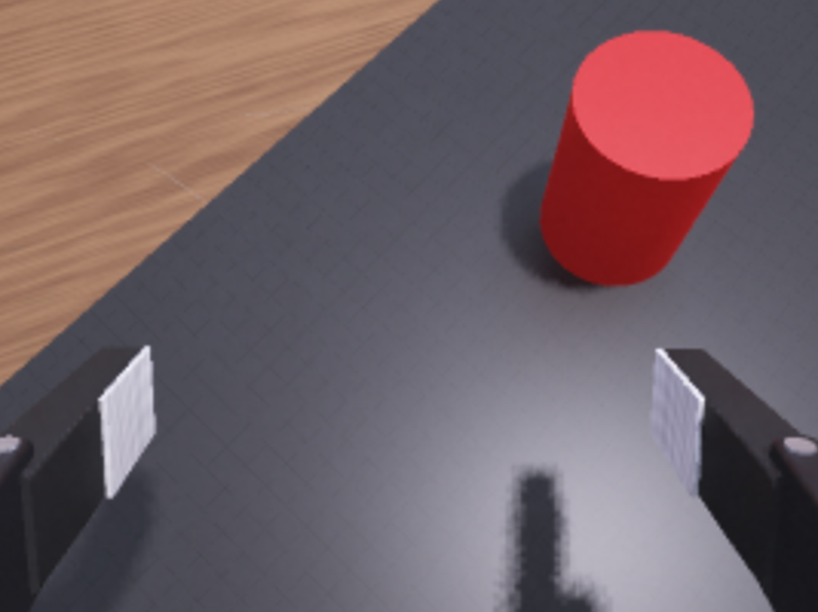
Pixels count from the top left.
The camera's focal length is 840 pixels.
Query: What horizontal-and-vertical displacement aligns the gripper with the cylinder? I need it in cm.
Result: Move the gripper 6.4 cm to the right and 4.3 cm up.
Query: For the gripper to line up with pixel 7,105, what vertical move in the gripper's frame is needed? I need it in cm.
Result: A correction of 5.0 cm up.
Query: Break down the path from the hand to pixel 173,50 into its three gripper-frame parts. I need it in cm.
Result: Travel 9.3 cm to the left, 7.2 cm up and 18.0 cm forward.
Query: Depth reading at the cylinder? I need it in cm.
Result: Close to 22.6 cm.
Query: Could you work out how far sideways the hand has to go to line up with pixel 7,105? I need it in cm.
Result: 15.5 cm to the left, roughly.
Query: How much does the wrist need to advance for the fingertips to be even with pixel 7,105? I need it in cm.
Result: About 16.5 cm, forward only.
